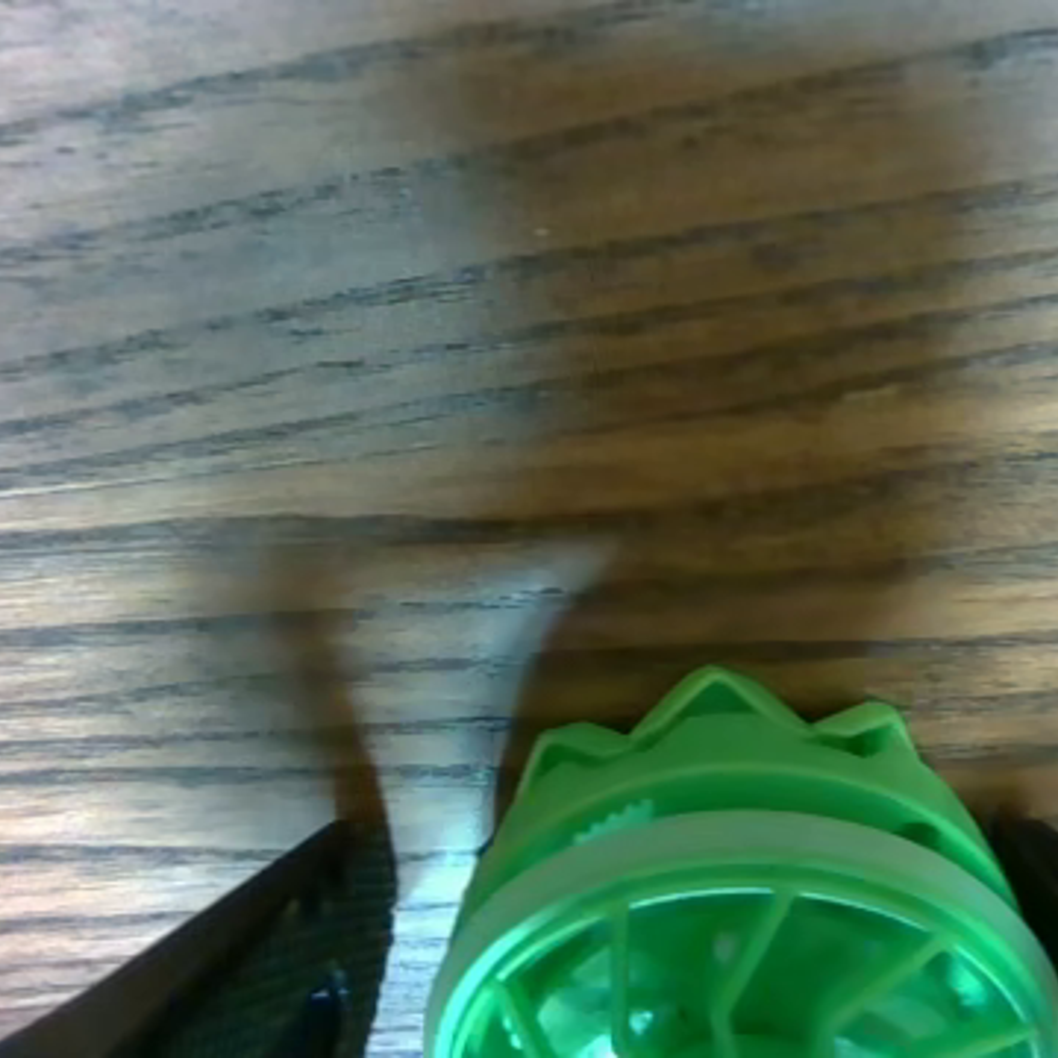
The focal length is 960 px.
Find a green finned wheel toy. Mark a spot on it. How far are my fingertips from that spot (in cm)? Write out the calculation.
Where the fingertips would meet: at (671, 875), depth ~ 9.5 cm
Green finned wheel toy: at (742, 912), depth ~ 6.9 cm
Forward = object depth - fingertip depth = 6.9 - 9.5 = -2.6 cm
Right of the fingertips ~ 0.5 cm
Down from the fingertips ~ -0.7 cm
Straight-line distance = sqrt(forward**2 + right**2 + down**2) = sqrt((-2.6)**2 + 0.5**2 + (-0.7)**2) = 2.7 cm
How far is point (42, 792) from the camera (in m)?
0.092
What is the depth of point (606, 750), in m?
0.083
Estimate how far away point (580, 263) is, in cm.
7.4
